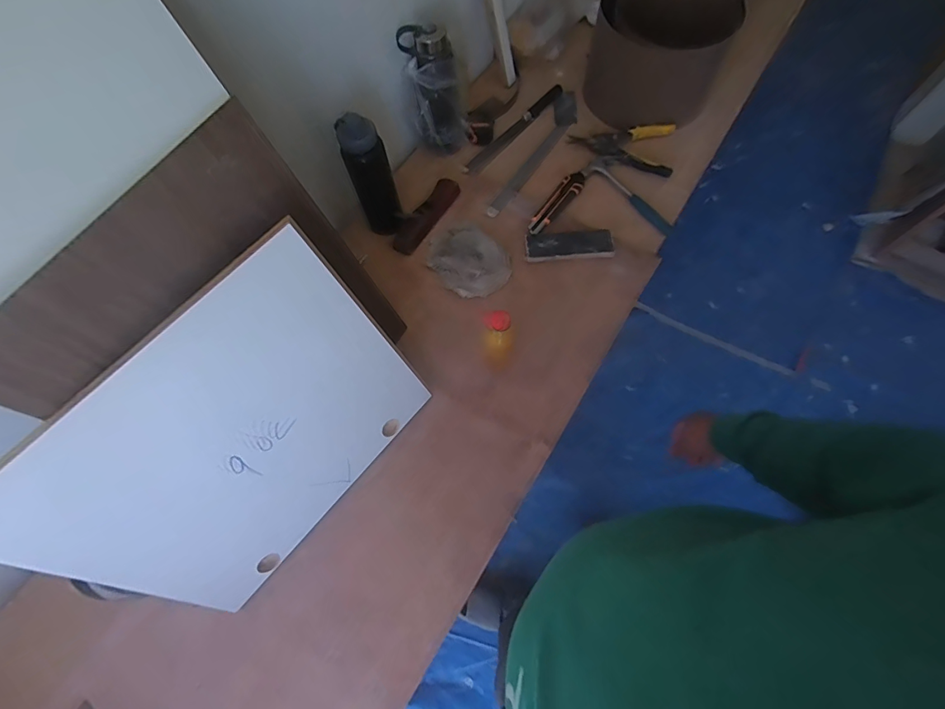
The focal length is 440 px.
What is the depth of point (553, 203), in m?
0.95
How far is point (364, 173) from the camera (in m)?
0.81
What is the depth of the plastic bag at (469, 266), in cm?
91.5
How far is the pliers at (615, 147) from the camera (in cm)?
100.3
